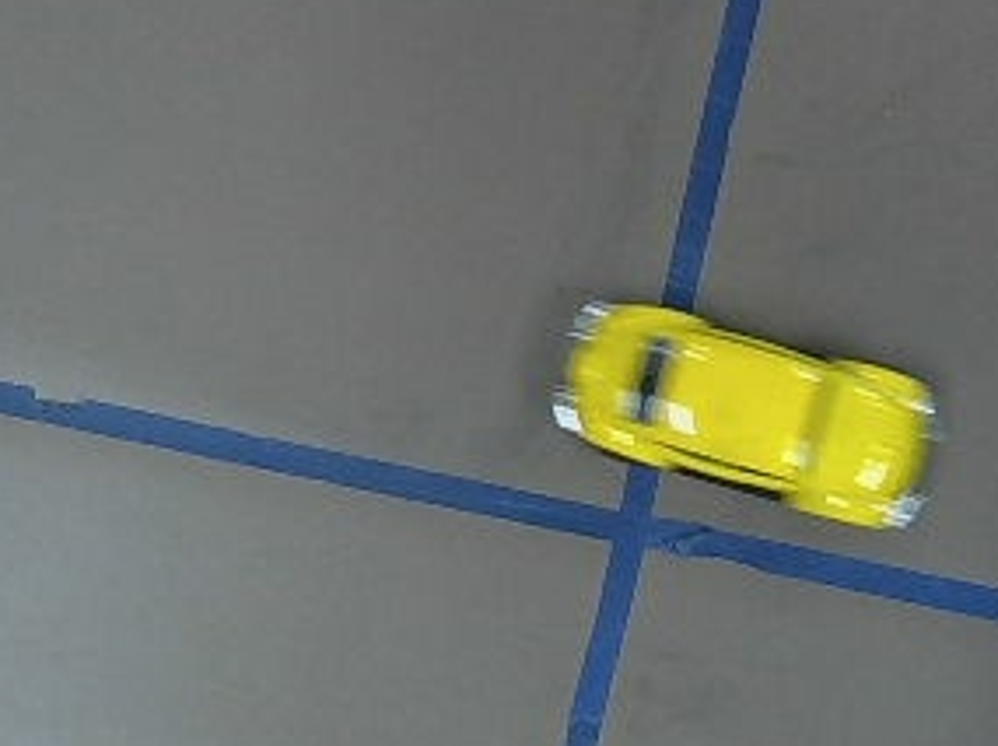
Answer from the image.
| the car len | 4.4 inches |
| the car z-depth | 19.3 inches |
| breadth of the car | 1.7 inches |
